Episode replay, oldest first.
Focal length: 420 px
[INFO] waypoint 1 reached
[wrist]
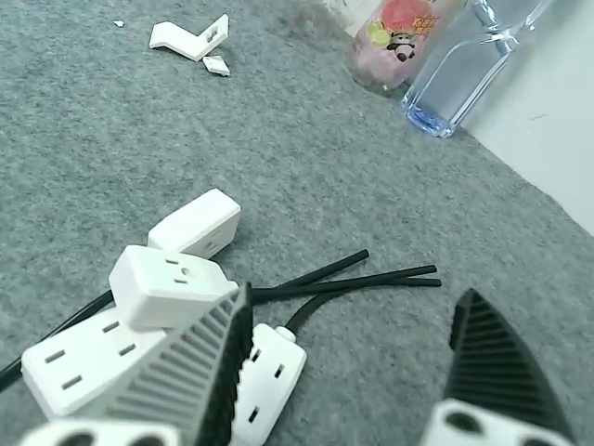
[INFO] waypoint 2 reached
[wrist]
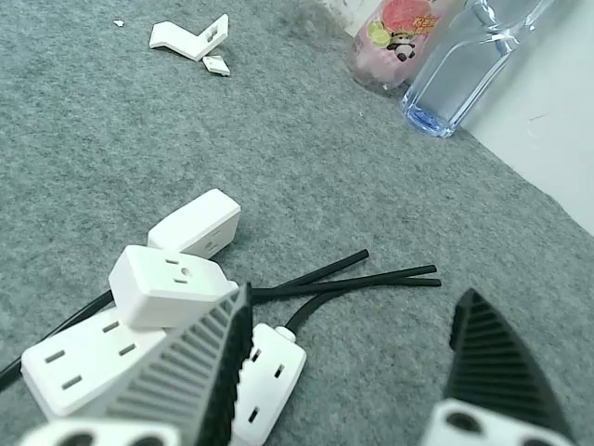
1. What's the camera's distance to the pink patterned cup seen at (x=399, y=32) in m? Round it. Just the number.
0.31
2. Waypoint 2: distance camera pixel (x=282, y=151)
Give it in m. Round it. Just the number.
0.26
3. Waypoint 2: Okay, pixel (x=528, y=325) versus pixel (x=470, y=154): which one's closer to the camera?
pixel (x=528, y=325)
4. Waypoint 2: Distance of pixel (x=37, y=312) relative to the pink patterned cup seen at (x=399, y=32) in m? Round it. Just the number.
0.29
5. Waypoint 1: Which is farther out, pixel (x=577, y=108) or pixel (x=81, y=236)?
pixel (x=577, y=108)
